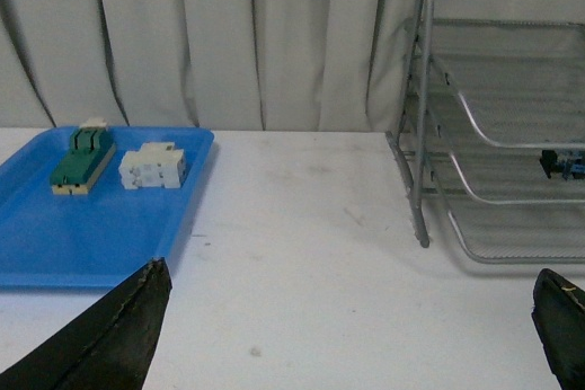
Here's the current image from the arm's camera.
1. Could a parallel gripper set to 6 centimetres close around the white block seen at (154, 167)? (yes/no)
No
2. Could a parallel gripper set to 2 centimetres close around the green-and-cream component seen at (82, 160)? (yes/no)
No
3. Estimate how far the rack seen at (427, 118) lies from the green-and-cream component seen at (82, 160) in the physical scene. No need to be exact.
A straight line from the green-and-cream component seen at (82, 160) to the rack seen at (427, 118) would be 46 centimetres long.
